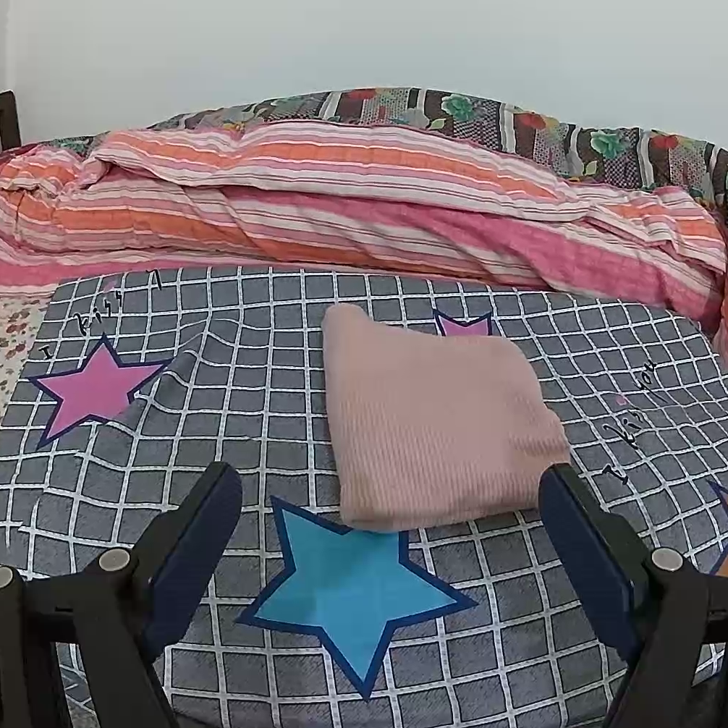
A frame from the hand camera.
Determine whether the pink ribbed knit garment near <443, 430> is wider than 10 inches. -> no
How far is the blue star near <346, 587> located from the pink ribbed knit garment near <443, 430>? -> 5.8 inches
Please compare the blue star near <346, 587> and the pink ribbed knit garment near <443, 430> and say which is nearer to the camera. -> the blue star
